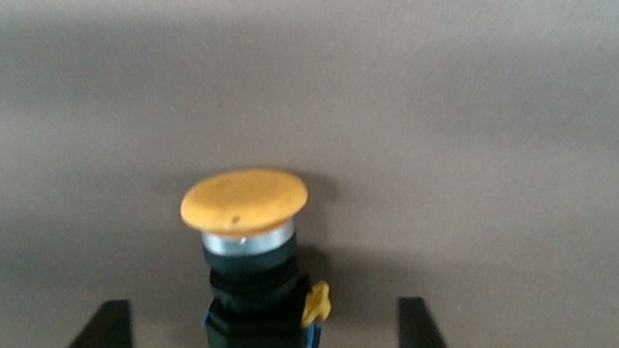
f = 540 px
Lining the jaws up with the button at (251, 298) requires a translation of 0.4 centimeters left and 0.7 centimeters up.
